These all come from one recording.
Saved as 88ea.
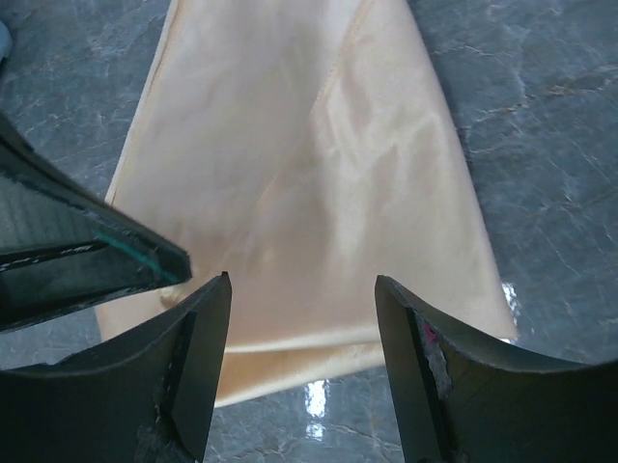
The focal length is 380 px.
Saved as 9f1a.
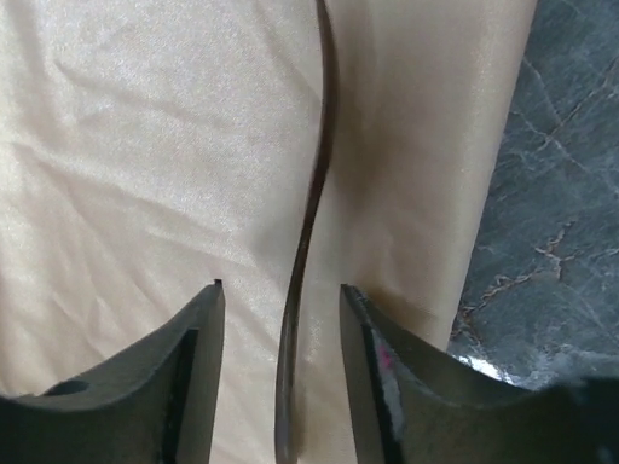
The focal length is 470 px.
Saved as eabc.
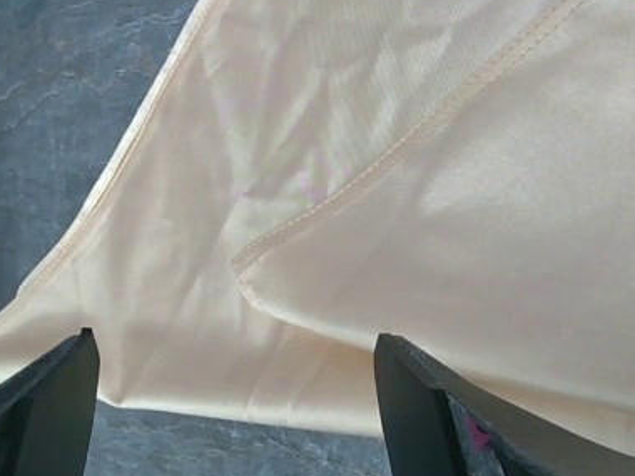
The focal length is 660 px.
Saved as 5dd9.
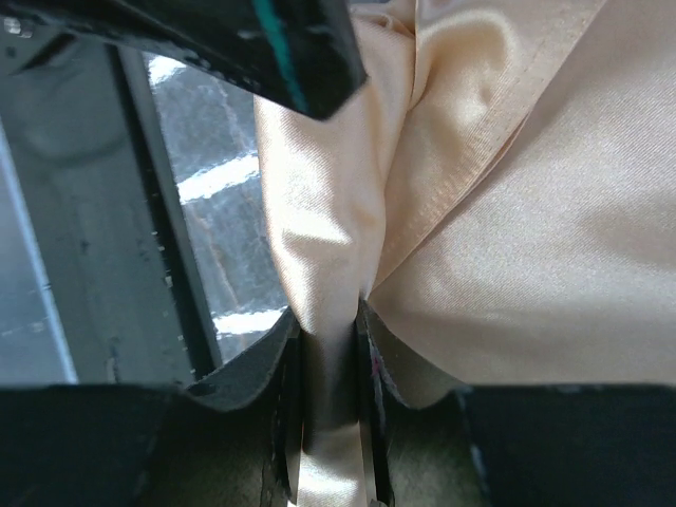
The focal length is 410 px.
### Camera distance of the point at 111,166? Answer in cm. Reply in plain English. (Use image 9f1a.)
I'd estimate 18.7cm.

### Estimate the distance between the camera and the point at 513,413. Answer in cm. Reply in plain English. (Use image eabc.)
The camera is 10.0cm from the point at 513,413.

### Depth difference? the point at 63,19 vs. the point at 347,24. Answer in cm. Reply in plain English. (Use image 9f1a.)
The point at 63,19 is 4.2cm farther back.

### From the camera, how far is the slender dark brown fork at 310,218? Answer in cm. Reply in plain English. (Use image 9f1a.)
It's about 15.7cm away.

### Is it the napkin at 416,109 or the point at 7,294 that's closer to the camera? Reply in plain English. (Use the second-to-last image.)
The napkin at 416,109 is nearer.

